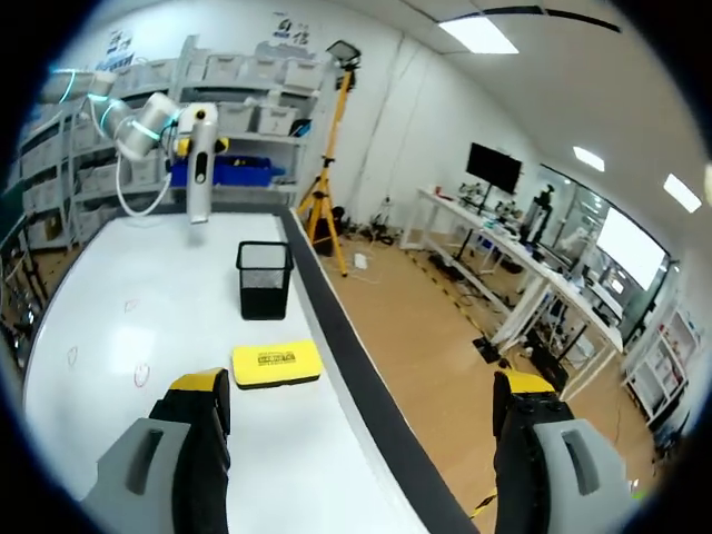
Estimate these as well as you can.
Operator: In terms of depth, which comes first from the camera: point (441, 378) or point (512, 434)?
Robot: Point (512, 434).
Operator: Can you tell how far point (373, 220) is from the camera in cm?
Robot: Around 295 centimetres.
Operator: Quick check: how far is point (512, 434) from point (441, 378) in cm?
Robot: Around 143 centimetres.
